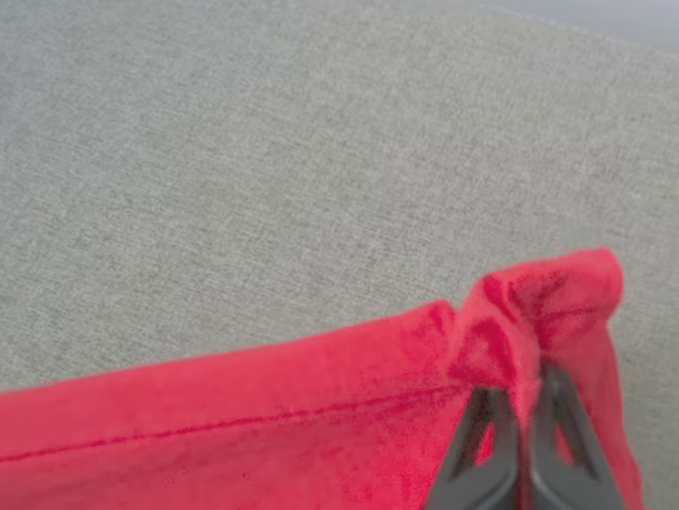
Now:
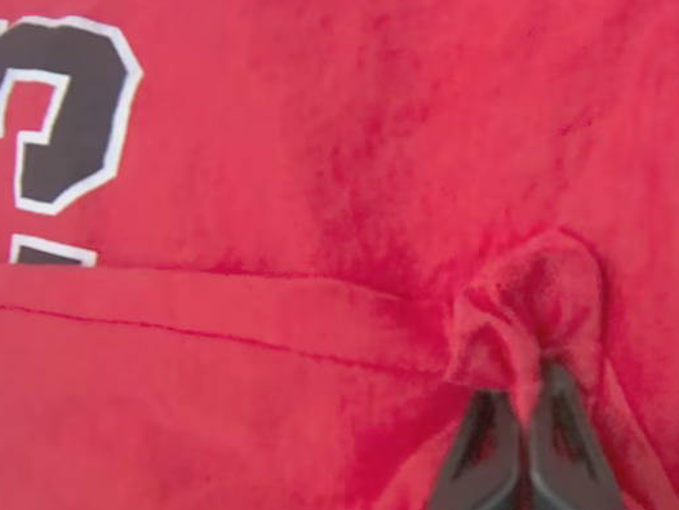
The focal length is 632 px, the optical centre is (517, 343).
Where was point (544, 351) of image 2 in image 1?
moved
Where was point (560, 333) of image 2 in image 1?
moved
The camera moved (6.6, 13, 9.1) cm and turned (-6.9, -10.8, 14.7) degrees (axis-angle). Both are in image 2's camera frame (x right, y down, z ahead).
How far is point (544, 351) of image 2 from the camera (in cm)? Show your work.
In image 1: it moved, so can't triangulate
Depth by eye ≈ 10.1 cm
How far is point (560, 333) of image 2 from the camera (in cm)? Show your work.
In image 1: it moved, so can't triangulate
Depth by eye ≈ 10.1 cm
